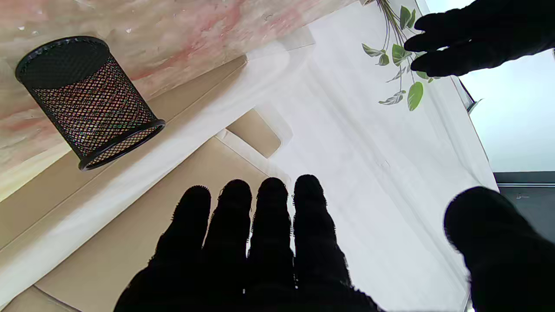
How far does the camera sit from the point at 301,73? Reply in plain English.
Answer:
By my estimate, the point at 301,73 is 71.3 centimeters from the camera.
Does the gap between the lens and the holder at 86,102 exceed 39 centimeters? Yes or no?
Answer:
No
What's the z-distance of the point at 274,63 from the camera? Reply in plain English.
Answer:
The camera is separated from the point at 274,63 by 67.4 centimeters.
Depth-wise, which is further back, the point at 262,161 or the point at 88,21? Reply in plain English.
Answer:
Between the point at 262,161 and the point at 88,21, the one lying at greater depth is the point at 262,161.
